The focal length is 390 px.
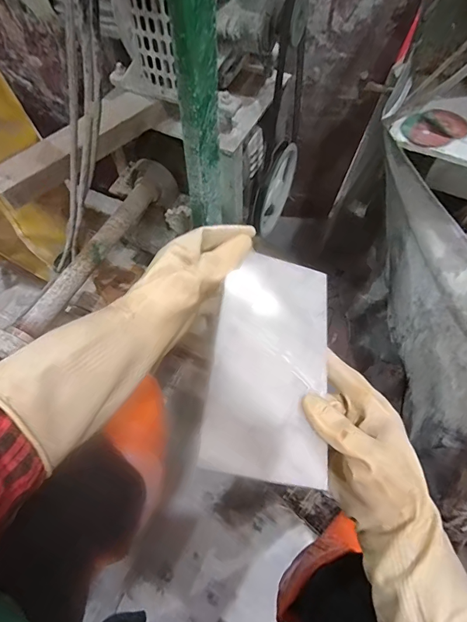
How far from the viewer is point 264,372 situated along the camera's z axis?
31.5 centimetres

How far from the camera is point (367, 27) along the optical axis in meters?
0.850

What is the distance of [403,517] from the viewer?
28.2 cm

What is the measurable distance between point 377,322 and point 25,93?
1.192m

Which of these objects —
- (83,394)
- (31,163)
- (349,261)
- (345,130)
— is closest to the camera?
(83,394)

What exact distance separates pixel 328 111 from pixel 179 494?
3.625ft

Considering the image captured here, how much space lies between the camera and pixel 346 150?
1.216 metres

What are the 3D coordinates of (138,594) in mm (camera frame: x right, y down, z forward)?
(-227, 680, 935)

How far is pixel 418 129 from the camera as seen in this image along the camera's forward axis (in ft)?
2.542

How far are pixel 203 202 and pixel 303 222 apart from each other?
109.1cm

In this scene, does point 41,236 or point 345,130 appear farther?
point 345,130

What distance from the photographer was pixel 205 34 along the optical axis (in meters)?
0.360

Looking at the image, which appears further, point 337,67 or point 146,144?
point 337,67

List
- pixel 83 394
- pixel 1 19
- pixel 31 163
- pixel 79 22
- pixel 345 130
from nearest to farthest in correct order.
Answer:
pixel 83 394 < pixel 79 22 < pixel 31 163 < pixel 1 19 < pixel 345 130

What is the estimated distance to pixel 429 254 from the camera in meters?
0.702

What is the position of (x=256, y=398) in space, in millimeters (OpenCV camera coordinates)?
(18, 68, 303)

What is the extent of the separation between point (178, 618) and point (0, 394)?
95.7cm

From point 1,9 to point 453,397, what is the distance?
122.4 cm

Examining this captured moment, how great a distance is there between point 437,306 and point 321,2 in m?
0.666

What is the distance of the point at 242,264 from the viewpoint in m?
0.359

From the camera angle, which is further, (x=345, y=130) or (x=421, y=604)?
(x=345, y=130)

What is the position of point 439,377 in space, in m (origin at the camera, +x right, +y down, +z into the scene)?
(0.427, 0.139, 0.809)

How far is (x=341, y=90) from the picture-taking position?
3.312ft
